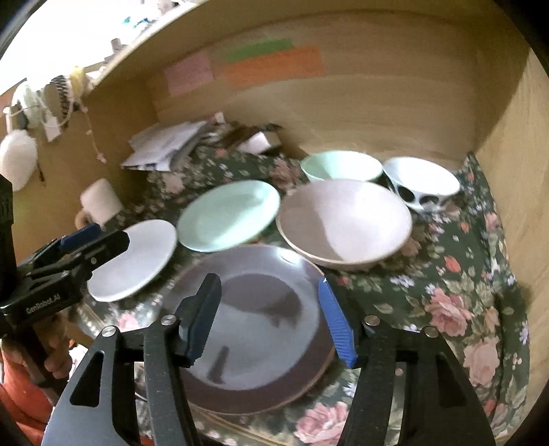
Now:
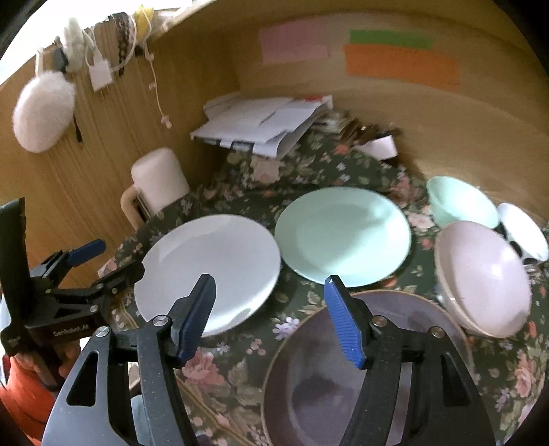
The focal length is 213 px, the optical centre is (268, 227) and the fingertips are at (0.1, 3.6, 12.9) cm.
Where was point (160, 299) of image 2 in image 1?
[106, 284]
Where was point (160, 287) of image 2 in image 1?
[104, 276]
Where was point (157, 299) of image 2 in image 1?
[103, 285]
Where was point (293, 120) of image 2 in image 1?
[182, 140]
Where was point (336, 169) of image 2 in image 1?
[220, 169]
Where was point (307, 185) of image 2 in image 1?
[206, 187]
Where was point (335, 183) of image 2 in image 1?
[224, 181]
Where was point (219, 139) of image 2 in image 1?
[137, 165]
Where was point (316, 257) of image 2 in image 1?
[207, 236]
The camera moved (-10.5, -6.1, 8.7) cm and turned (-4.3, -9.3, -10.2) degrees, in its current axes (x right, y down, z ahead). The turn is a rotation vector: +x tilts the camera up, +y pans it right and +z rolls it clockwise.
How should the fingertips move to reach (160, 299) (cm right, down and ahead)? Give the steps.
Match in image 1: (106, 284)
Lens distortion: significant, but it mostly cancels in the depth
With the camera's turn undone = (106, 284) rotated by (4.3, 9.3, 10.2) degrees = (151, 239)
Shift in y = 239 − 299 = -60 px
Pixels from centre = 239 − 227 = 12 px
Depth = (focal length × move down − pixels from centre × move ahead) / shift = (213 × (-6.1) − 12 × 8.7) / (-60) = (-1299.3 − 104.4) / (-60) = -1403.7 / (-60) = 23.4 cm
Right of the camera ≈ -13.8 cm
Down from the camera ≈ 9.1 cm
Offset = (right, down, depth) − fingertips = (-13.8, 9.1, 23.4) − (0.1, 3.6, 12.9) = (-13.9, 5.5, 10.5) cm
Between the fingers? no
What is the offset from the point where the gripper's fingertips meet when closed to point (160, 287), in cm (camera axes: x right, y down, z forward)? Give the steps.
Match in image 1: (104, 276)
Lens distortion: significant, but it mostly cancels in the depth
With the camera's turn undone = (104, 276) rotated by (4.3, 9.3, 10.2) degrees = (150, 232)
Shift in y = 232 − 287 = -55 px
Pixels from centre = 232 − 227 = 5 px
Depth = (focal length × move down − pixels from centre × move ahead) / shift = (213 × (-6.1) − 5 × 8.7) / (-55) = (-1299.3 − 43.5) / (-55) = -1342.8 / (-55) = 24.4 cm
Right of the camera ≈ -14.1 cm
Down from the camera ≈ 7.8 cm
Offset = (right, down, depth) − fingertips = (-14.1, 7.8, 24.4) − (0.1, 3.6, 12.9) = (-14.2, 4.2, 11.5) cm
Between the fingers? no
